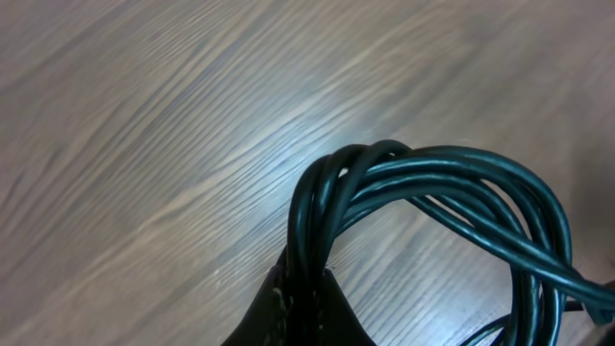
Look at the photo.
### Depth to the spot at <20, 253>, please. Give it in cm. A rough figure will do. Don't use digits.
Thirty-one centimetres.

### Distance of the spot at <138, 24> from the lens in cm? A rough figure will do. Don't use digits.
Thirty-four centimetres.

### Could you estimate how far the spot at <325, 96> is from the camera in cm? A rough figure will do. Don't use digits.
Thirty-three centimetres.

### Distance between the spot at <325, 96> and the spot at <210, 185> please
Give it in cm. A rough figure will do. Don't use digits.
Fifteen centimetres.

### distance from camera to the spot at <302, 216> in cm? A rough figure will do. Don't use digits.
Nine centimetres.

